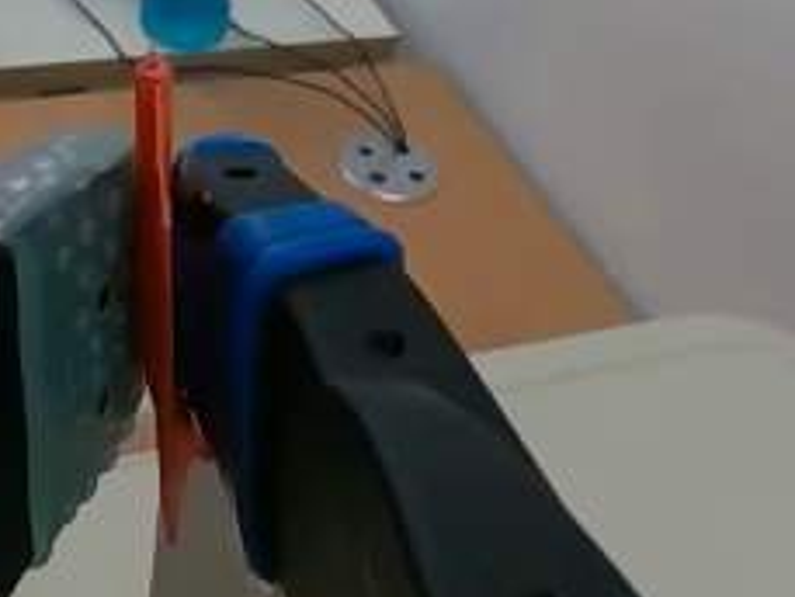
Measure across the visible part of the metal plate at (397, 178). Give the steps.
Real span ≈ 7.2 cm
Edges: (340, 159), (439, 179)
Span in pixels = sqrt((439 - 340)^2 + (179 - 159)^2) = 101 px
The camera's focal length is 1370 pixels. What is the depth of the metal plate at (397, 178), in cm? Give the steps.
Depth = focal length * real span / span in pixels = 1370 * 7.2 / 101 = 97.7 cm
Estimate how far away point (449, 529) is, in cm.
7.0
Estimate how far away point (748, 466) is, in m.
0.514
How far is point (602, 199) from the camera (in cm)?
92.1
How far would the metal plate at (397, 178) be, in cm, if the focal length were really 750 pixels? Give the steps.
Depth = focal length * real span / span in pixels = 750 * 7.2 / 101 = 53.5 cm
